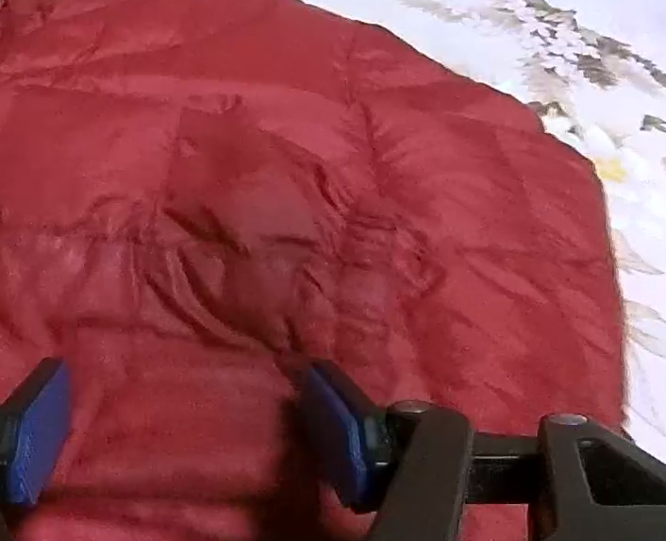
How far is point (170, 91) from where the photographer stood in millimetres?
270

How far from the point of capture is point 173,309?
0.646 ft

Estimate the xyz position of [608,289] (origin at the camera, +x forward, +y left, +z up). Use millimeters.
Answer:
(258, -107, -9)

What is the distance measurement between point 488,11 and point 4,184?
0.326 metres

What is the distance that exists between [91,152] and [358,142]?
0.358 feet

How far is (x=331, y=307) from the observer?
0.689 feet

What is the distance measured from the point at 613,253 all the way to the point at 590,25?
0.240 m

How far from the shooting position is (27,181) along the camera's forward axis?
8.19 inches

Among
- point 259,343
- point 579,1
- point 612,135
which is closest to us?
point 259,343

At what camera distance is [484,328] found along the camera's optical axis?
0.232m

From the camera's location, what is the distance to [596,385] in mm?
225

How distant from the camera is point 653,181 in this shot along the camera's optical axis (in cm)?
33.0

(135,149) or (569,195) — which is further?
(569,195)

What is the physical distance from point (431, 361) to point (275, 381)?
2.08 inches

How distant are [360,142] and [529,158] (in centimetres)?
7.7

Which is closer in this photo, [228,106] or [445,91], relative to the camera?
[228,106]

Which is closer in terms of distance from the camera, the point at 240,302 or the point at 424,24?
the point at 240,302

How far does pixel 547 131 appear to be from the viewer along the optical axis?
34.4 cm

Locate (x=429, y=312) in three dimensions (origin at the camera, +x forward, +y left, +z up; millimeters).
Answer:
(229, -32, -14)

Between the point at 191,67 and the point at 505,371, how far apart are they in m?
0.172

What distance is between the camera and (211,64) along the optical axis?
28.4 cm

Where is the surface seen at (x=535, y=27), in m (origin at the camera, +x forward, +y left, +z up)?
(0.418, -0.133, 0.148)

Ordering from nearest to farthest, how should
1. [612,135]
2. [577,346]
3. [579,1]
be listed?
1. [577,346]
2. [612,135]
3. [579,1]
